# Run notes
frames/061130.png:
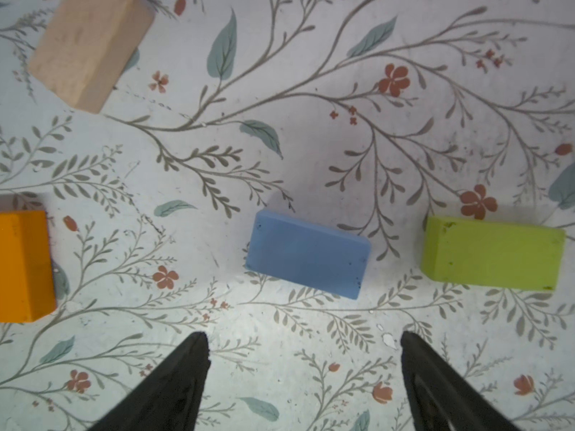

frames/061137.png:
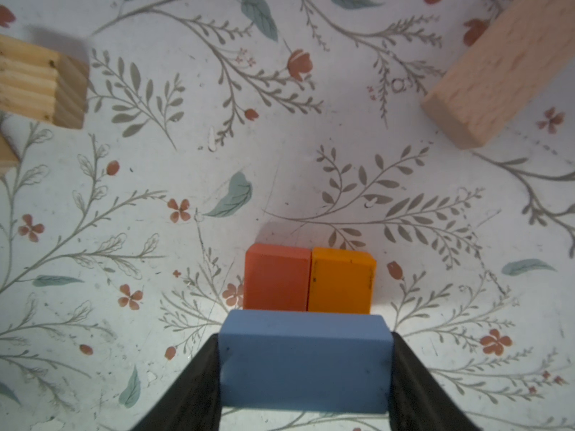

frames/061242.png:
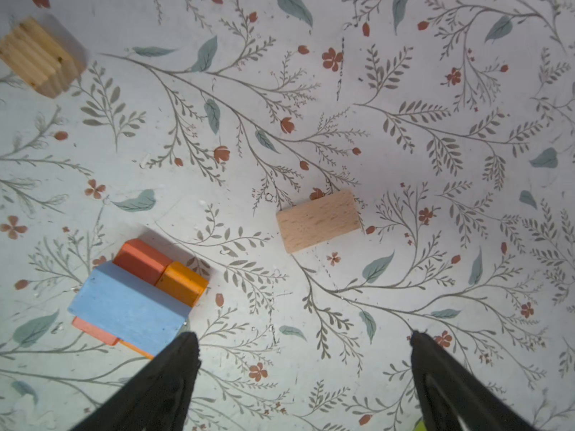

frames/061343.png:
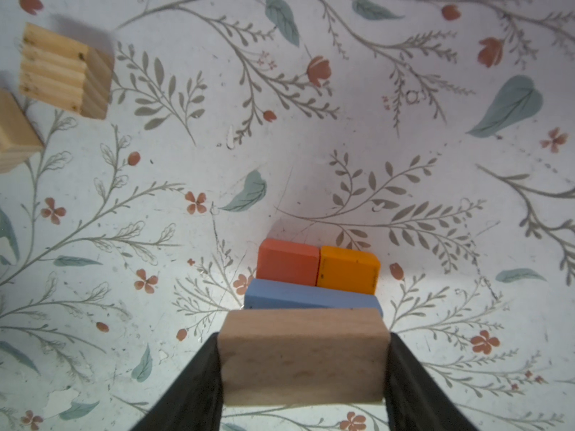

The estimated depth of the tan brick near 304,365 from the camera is 3.4 in.
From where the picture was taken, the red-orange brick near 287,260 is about 4.6 in away.
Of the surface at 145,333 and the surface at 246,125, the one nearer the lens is the surface at 246,125.
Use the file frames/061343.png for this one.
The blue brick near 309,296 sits 4.3 in from the camera.
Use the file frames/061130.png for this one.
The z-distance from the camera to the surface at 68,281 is 6.1 in.
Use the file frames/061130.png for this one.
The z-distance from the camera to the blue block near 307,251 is 4.8 in.
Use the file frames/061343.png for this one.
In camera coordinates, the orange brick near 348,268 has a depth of 4.5 in.
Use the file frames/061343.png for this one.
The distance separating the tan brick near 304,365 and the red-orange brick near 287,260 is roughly 1.7 in.
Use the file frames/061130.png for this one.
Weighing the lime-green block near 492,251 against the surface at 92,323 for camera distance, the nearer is the lime-green block near 492,251.
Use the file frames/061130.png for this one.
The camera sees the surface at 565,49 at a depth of 4.3 in.
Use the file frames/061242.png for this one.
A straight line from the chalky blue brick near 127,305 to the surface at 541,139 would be 14.0 in long.
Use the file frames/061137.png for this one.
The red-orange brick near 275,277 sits 4.3 in from the camera.
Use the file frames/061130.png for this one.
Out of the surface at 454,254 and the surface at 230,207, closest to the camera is the surface at 454,254.
